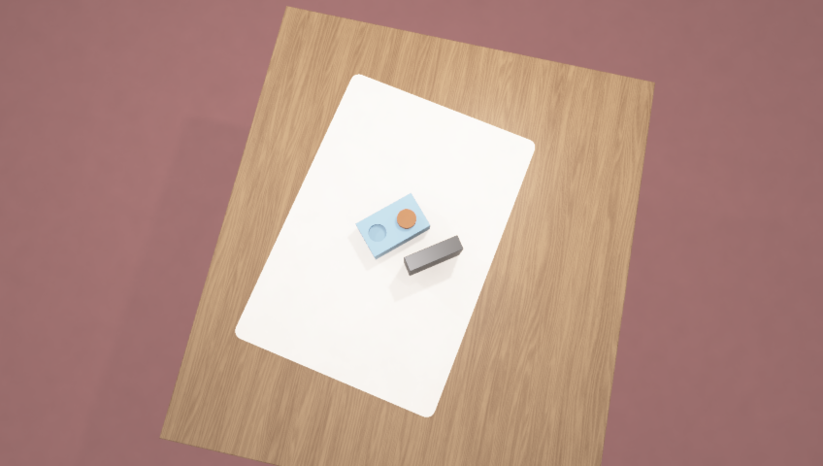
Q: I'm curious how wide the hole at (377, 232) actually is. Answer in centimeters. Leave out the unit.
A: 3
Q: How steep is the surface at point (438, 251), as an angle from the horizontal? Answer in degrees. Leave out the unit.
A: 1
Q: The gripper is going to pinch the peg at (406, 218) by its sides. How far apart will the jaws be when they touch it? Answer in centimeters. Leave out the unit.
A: 4
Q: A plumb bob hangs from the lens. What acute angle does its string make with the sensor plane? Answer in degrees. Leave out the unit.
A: 79
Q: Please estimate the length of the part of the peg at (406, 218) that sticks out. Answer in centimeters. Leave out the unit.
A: 1
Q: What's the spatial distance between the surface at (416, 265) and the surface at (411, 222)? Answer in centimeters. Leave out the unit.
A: 9
